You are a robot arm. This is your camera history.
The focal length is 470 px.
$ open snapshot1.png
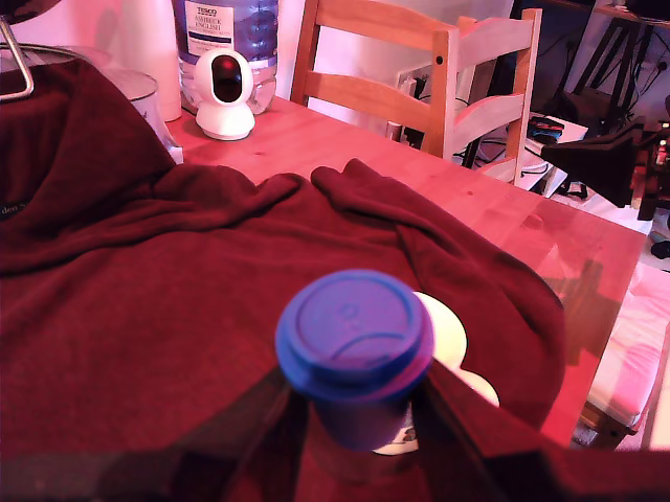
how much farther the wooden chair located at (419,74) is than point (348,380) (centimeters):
140
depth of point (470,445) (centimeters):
8
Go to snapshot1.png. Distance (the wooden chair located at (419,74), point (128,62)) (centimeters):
103
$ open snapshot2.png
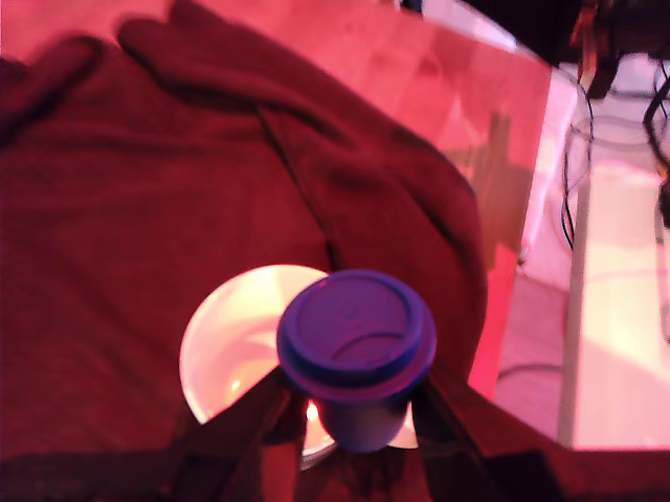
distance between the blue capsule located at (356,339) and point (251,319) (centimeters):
15
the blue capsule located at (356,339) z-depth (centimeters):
9
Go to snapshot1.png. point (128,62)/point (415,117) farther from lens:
point (415,117)
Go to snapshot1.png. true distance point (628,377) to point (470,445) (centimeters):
81
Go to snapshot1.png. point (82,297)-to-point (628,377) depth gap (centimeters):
35
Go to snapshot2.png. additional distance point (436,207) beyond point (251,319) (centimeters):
11
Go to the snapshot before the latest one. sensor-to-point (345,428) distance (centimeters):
10
